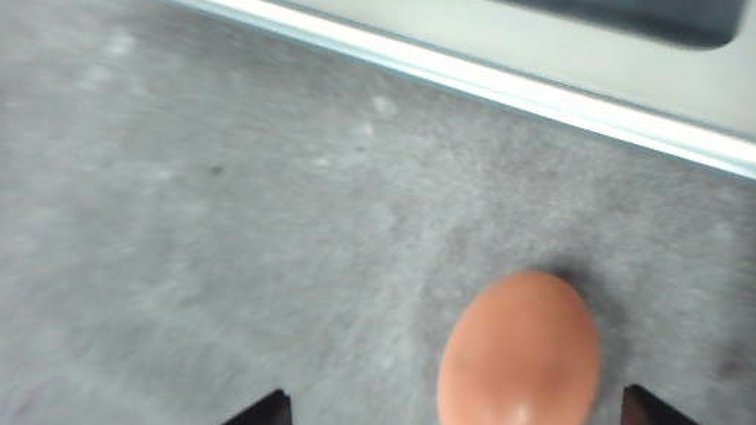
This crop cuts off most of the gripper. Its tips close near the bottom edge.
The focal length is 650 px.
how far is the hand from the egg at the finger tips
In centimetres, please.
5.0 centimeters.
